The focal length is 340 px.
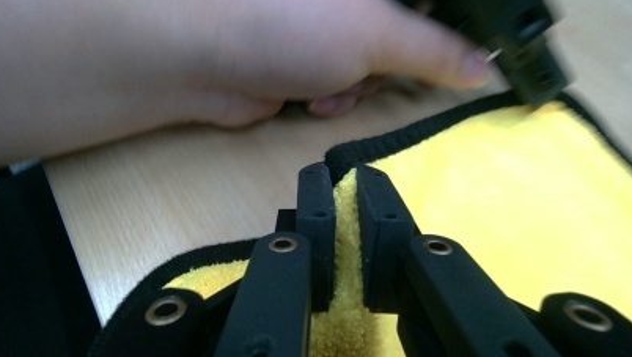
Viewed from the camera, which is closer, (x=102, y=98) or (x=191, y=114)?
(x=102, y=98)

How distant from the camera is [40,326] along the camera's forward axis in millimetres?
129

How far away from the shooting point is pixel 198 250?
138 millimetres

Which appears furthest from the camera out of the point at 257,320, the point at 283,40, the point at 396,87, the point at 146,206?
the point at 396,87

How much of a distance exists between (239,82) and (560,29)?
270mm

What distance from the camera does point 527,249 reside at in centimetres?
14.8

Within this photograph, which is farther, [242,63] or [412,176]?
[412,176]

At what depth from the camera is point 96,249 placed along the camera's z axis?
5.60 inches

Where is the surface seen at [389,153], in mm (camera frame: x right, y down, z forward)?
(37, -13, 172)

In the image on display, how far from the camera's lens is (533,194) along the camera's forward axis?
0.170 metres

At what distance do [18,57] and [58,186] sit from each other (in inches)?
2.64

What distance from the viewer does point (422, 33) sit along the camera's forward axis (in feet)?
0.469

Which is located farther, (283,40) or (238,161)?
(238,161)

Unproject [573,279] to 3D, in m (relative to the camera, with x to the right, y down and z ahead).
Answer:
(0.105, 0.041, 0.139)

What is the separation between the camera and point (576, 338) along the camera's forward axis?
50mm

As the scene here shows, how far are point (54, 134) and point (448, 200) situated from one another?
0.573ft

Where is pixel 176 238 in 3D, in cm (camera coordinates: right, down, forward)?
(-6.1, 2.6, 14.9)

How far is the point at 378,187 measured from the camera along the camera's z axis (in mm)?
94

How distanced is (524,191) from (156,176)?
18.2 centimetres

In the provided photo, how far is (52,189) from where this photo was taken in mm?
155

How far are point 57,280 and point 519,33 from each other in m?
0.211

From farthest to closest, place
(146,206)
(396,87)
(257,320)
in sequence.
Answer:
(396,87) → (146,206) → (257,320)

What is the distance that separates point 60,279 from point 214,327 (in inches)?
4.58
